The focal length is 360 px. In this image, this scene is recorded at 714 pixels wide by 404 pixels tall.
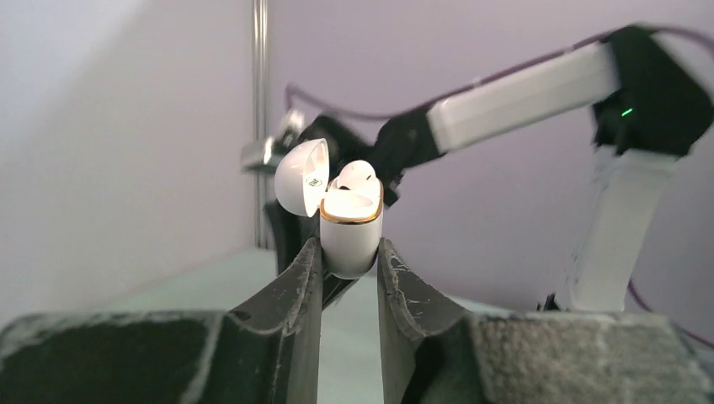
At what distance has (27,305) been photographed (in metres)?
0.577

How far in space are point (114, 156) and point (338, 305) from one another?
0.504 meters

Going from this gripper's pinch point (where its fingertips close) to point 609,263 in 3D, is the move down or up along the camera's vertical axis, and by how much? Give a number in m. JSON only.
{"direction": "down", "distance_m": 0.047}

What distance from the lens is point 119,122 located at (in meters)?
0.662

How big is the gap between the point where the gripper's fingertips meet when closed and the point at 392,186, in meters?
0.275

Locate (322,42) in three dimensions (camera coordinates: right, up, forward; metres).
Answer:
(-0.090, 0.384, 0.863)

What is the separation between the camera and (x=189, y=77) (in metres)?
0.774

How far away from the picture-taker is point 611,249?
1.231 ft

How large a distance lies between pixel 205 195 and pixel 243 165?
22.43 inches

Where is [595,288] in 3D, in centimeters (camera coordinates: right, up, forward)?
(25.5, -9.2, 38.7)

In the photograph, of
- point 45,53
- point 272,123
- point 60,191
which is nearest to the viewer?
point 45,53

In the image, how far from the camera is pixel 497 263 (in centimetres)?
76.6

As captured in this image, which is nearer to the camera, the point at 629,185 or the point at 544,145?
the point at 629,185

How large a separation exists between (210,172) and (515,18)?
0.728 meters

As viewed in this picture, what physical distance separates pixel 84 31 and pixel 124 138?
0.182m

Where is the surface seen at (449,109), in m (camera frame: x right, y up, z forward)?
(0.093, 0.096, 0.375)

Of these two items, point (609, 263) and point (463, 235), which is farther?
point (463, 235)

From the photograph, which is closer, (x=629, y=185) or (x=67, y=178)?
(x=629, y=185)

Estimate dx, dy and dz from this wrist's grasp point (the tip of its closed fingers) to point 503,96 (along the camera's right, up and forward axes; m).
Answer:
(0.148, 0.126, 0.216)

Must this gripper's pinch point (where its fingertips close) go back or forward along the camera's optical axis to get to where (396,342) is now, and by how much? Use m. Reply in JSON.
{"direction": "back", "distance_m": 0.070}

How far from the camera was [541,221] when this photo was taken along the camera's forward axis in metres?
0.715

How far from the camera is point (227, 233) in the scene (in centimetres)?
93.1

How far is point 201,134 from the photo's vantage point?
82.2cm

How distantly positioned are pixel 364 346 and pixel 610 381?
597 millimetres

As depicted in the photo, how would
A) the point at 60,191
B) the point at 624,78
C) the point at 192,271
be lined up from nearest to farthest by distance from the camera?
the point at 624,78 → the point at 60,191 → the point at 192,271

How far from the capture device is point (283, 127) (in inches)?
13.30
